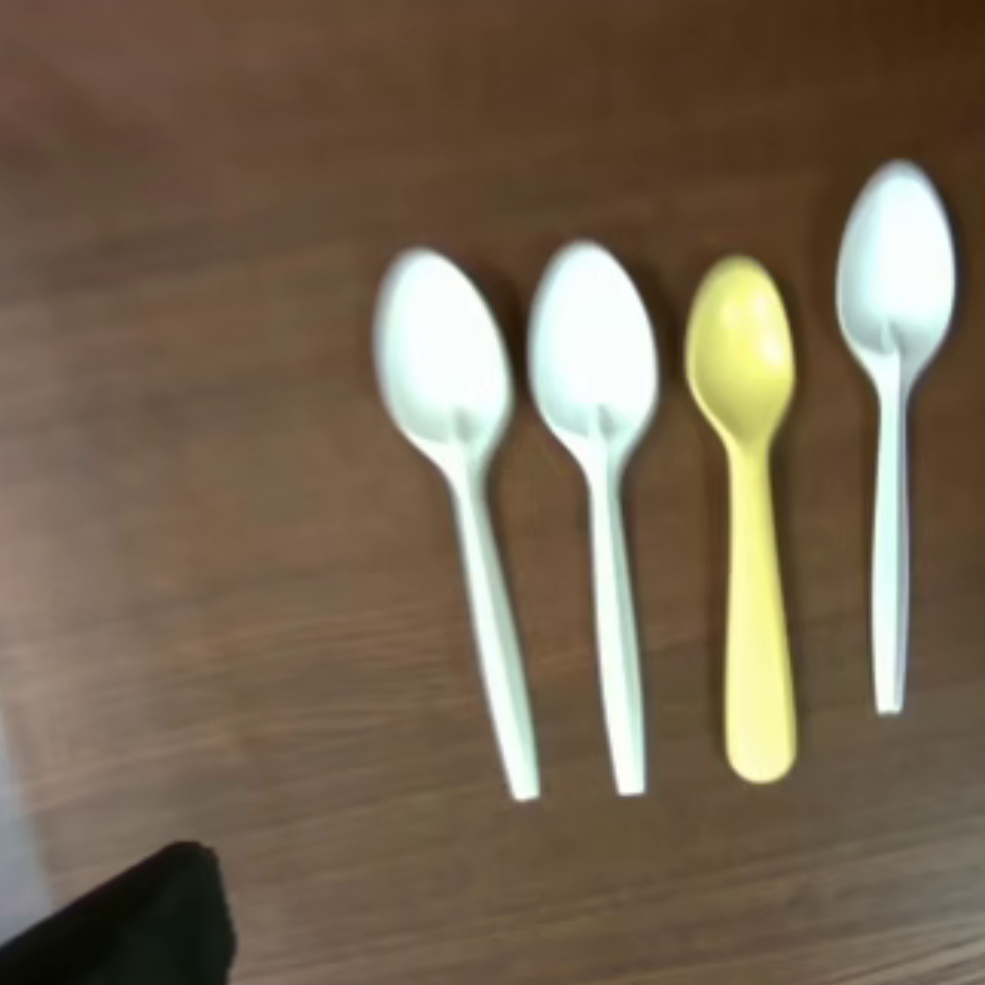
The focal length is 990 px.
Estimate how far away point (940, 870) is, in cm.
31.9
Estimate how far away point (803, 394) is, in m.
0.314
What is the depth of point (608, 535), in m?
0.306
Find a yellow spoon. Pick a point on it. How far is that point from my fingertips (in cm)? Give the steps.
Where the fingertips would meet: pixel (626, 896), depth: about 9.5 cm
Yellow spoon: pixel (736, 336), depth: about 30.2 cm
Forward = object depth - fingertip depth = 30.2 - 9.5 = 20.7 cm
Right of the fingertips: about 3.3 cm
Down from the fingertips: about -9.5 cm
Distance = sqrt(forward^2 + right^2 + down^2) = sqrt(20.7^2 + 3.3^2 + (-9.5)^2) = 23.0 cm
